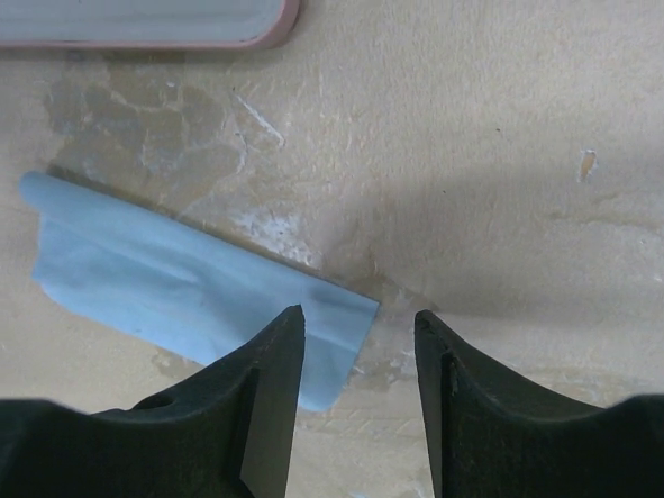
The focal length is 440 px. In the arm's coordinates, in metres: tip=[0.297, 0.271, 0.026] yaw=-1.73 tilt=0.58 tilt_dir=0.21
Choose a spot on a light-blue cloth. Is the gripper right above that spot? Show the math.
Light-blue cloth: pixel (125, 266)
Where the gripper would land: (368, 306)
Offset right in the image ≈ -0.098 m
Offset up in the image ≈ 0.010 m
Image right, in the arm's axes = (cos(yaw), sin(yaw)) = (cos(-1.73), sin(-1.73)) = (-0.159, -0.987)
Image up, in the arm's axes = (-sin(yaw), cos(yaw)) = (0.987, -0.159)
Move = offset right · image right + offset up · image up = -0.098 · (-0.159, -0.987) + 0.010 · (0.987, -0.159) = (0.025, 0.095) m
Target = tip + move = (0.297, 0.271) + (0.025, 0.095) = (0.322, 0.366) m
Length of the move = √(0.025² + 0.095²) = 0.098 m
Lined up (within 0.02 m)? 0.098 ≥ 0.02, so no
